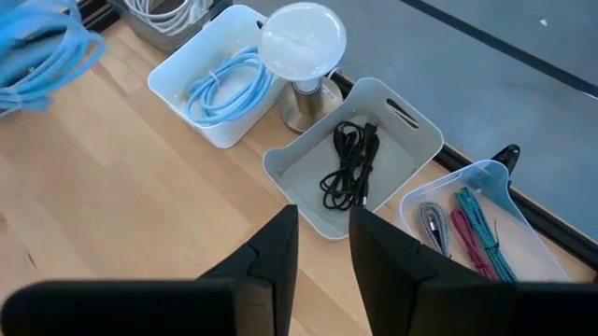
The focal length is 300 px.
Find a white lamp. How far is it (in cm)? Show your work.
Location: (301, 42)
Endpoints: (276, 75), (344, 51)
Span in the image = sqrt((344 - 276)**2 + (75 - 51)**2) = 72 px
Actual span ~ 7.5 cm
Distance = focal length * actual span / span in the image = 300 * 7.5 / 72 = 31.2 cm
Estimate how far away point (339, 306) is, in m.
0.372
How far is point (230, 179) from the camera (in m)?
0.444
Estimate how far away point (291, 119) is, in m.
0.457
